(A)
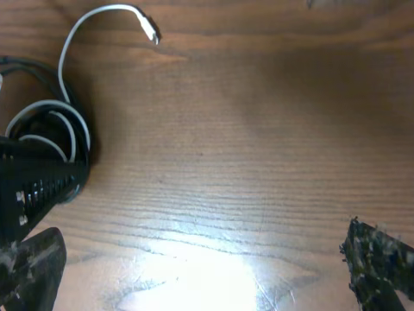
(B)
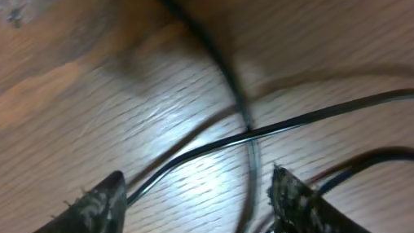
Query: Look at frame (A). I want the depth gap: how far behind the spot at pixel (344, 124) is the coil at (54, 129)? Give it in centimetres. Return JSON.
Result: {"value_cm": 3.5}
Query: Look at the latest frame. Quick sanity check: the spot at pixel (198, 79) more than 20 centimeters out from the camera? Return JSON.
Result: {"value": false}
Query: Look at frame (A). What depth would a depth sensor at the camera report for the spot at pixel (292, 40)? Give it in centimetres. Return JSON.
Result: {"value_cm": 22.9}
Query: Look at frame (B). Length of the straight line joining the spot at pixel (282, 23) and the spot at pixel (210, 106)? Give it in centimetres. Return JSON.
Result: {"value_cm": 4.9}
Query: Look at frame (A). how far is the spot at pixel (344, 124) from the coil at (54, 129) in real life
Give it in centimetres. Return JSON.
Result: {"value_cm": 25.3}
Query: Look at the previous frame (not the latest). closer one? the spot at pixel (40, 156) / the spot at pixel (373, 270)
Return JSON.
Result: {"value": "spot at pixel (373, 270)"}
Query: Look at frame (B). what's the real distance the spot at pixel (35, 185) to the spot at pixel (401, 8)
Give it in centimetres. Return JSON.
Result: {"value_cm": 20.1}
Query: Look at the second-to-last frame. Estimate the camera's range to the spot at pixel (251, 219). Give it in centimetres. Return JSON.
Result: {"value_cm": 23.4}
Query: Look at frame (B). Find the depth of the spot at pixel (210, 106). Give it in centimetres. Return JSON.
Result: {"value_cm": 12.8}
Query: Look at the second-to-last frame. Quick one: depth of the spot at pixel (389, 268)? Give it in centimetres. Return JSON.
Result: {"value_cm": 7.4}
